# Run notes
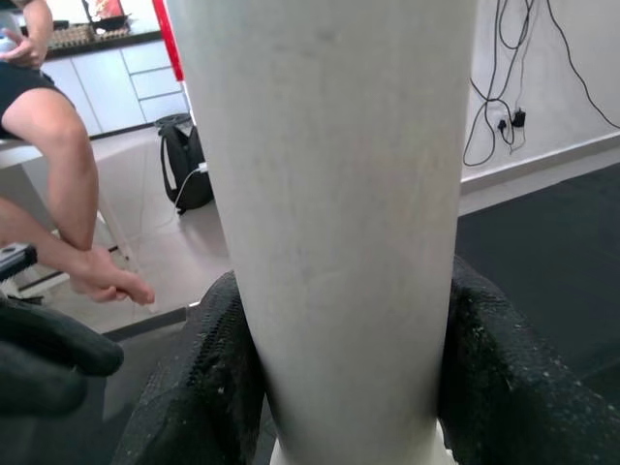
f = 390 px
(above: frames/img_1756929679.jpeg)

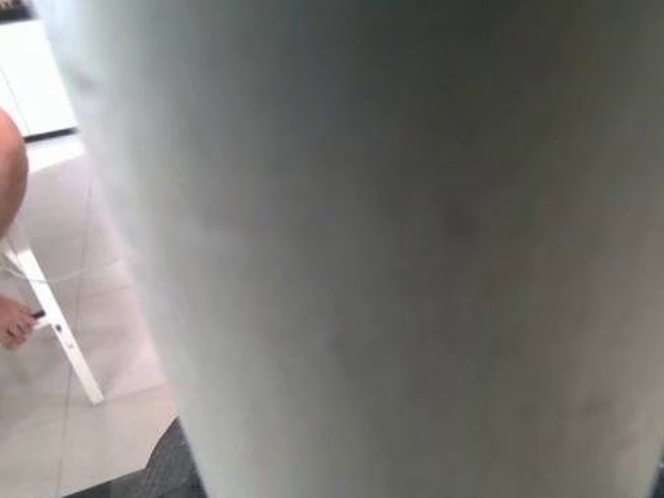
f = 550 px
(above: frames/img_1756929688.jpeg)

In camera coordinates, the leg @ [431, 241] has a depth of 4.5 centimeters.
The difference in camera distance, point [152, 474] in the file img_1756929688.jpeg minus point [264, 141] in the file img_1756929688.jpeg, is 2.3 centimeters.
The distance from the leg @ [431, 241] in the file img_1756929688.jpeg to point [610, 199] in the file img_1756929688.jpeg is 1.5 centimeters.
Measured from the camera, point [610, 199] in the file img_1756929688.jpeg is 4.4 centimeters away.
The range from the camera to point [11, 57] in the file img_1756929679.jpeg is 90.2 centimeters.
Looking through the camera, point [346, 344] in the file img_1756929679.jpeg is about 5.8 centimeters away.
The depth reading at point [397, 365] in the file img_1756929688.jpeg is 5.0 centimeters.
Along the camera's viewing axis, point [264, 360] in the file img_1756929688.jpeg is 5.2 centimeters out.
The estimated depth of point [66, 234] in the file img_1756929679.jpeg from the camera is 91.2 centimeters.
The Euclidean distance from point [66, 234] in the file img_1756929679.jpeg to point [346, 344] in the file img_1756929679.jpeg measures 103.1 centimeters.
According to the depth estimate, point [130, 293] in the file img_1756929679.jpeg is 101.5 centimeters from the camera.
